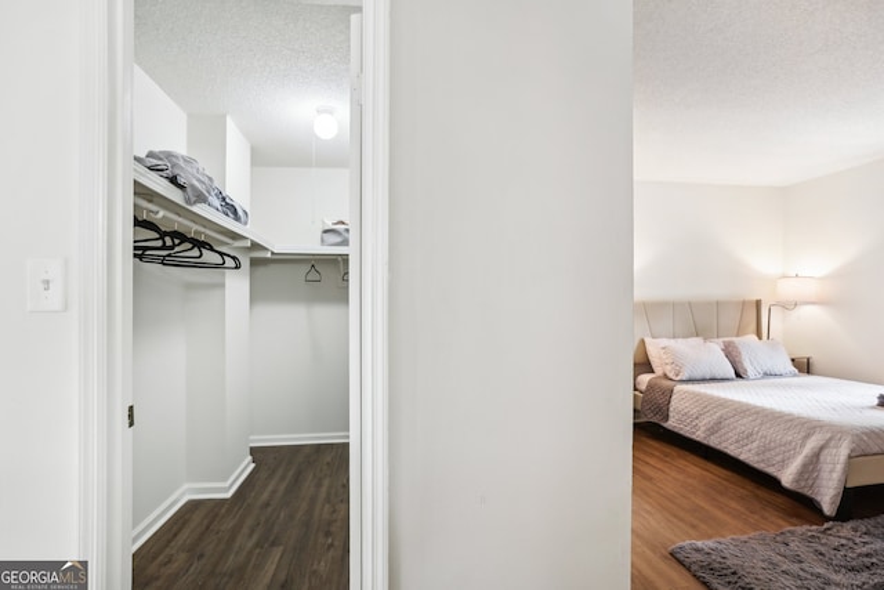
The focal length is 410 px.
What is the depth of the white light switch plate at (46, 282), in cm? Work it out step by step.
Endpoints: (46, 258), (46, 312)
True size ~ 12.8 cm
Size in pixels = 312 - 258 = 54 px
Distance = focal length * true size / size in pixels = 410 * 12.8 / 54 = 97.2 cm
